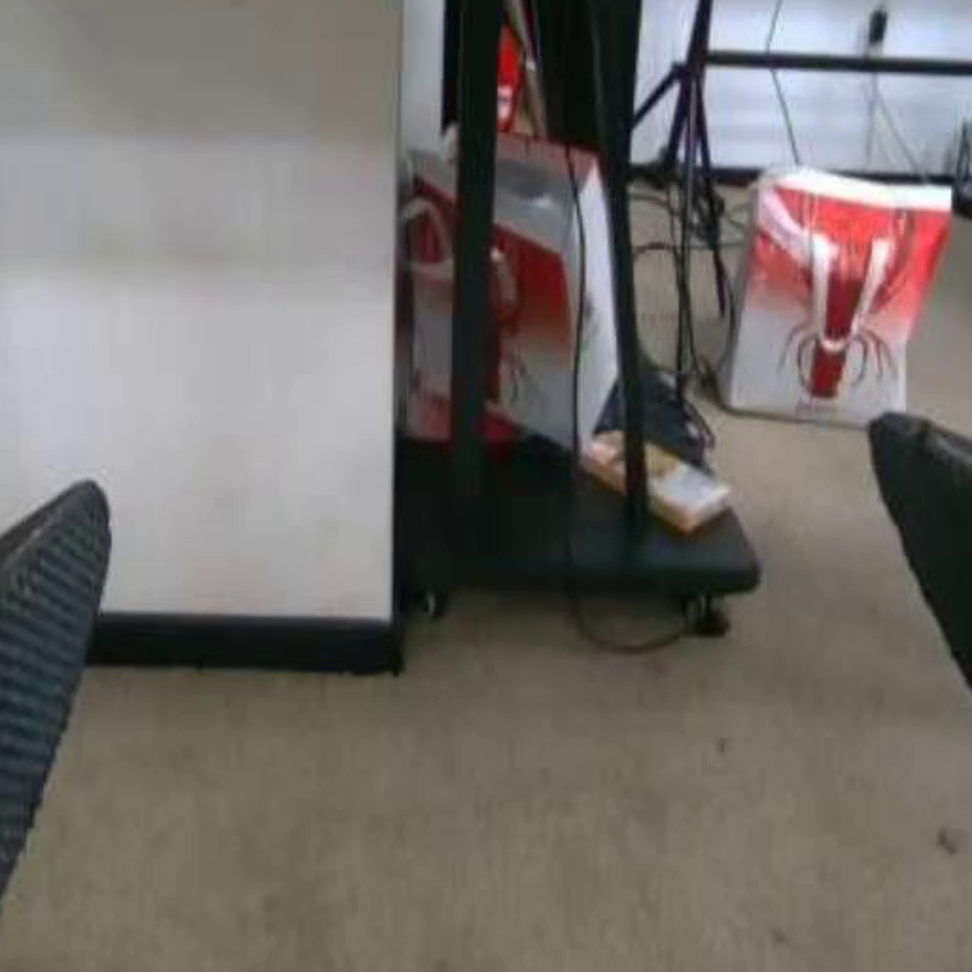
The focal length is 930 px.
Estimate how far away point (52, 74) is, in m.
0.809
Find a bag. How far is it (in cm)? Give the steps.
Pixel: (844, 250)
Edge pixels: (740, 279), (918, 314)
Apparent size = sqrt((918 - 740)^2 + (314 - 279)^2) = 181 px
True size: about 27.2 cm
Depth = focal length * true size / apparent size = 930 * 27.2 / 181 = 139.8 cm
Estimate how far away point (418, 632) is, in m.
1.048
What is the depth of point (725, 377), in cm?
157.8
